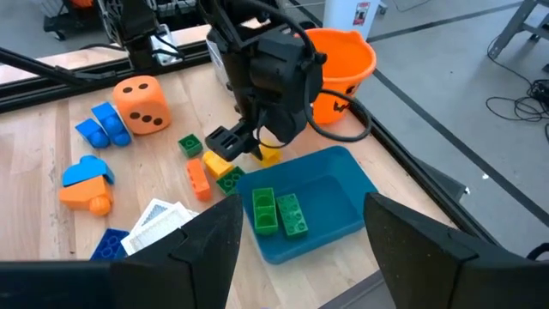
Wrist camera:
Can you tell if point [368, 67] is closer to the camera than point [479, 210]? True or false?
True.
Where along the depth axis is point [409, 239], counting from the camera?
74 mm.
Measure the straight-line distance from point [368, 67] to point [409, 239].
468 mm.
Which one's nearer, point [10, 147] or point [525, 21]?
Point [10, 147].
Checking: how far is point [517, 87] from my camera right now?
2056 mm.
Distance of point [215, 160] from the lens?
461 mm.
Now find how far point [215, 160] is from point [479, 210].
1506 mm.
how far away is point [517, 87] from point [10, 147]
2827 mm.
